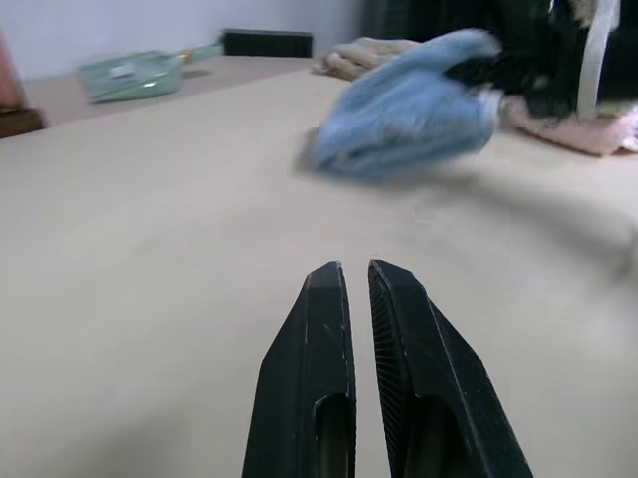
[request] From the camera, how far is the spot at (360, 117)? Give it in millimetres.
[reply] Around 323 millimetres.
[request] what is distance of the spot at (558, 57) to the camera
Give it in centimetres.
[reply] I'd estimate 25 centimetres.
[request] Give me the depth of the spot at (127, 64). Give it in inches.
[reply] Looks like 21 inches.
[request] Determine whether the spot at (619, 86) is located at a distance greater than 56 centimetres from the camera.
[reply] no
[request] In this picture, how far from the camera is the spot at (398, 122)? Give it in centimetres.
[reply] The spot at (398, 122) sits about 30 centimetres away.
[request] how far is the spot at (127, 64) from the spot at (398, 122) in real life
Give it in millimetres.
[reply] Close to 429 millimetres.
